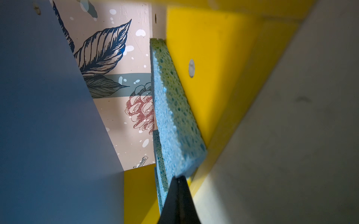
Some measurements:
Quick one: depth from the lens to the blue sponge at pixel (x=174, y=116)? 8.5 centimetres
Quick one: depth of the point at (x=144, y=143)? 66.1 centimetres
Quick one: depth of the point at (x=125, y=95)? 47.0 centimetres
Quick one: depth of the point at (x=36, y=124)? 11.6 centimetres
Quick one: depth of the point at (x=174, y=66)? 11.2 centimetres
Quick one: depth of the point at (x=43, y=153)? 12.1 centimetres
